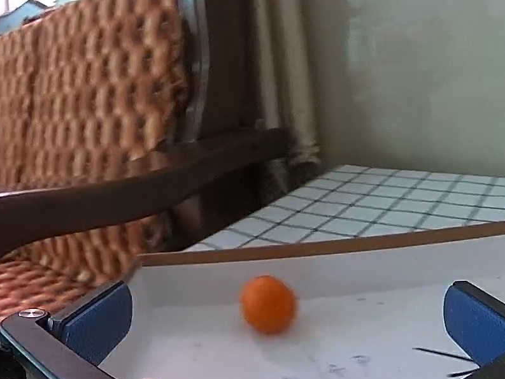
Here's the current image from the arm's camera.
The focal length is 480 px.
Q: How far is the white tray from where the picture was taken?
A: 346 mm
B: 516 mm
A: A: 346 mm
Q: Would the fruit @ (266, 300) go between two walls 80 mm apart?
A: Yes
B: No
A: A: Yes
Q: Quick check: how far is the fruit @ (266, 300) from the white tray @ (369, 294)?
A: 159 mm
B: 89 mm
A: B: 89 mm
